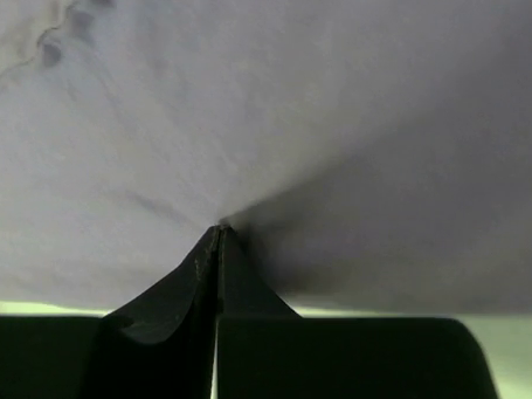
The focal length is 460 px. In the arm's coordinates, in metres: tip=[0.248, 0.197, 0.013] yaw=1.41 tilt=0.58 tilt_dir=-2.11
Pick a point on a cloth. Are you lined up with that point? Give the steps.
Cloth: pixel (95, 80)
Going straight down, the gripper lands at: (221, 237)
Gap right in the image ~ -0.044 m
Gap up in the image ~ 0.046 m
Image right, in the arm's axes = (cos(yaw), sin(yaw)) = (cos(1.41), sin(1.41)) = (0.160, 0.987)
Image up, in the arm's axes = (-sin(yaw), cos(yaw)) = (-0.987, 0.160)
Move = gap right * image right + gap up * image up = -0.044 * (0.160, 0.987) + 0.046 * (-0.987, 0.160) = (-0.052, -0.036) m
Target = tip + move = (0.248, 0.197) + (-0.052, -0.036) = (0.196, 0.161) m
Length of the move = sqrt((-0.052)**2 + (-0.036)**2) = 0.063 m
Lined up (within 0.02 m)? 0.063 >= 0.02, so no
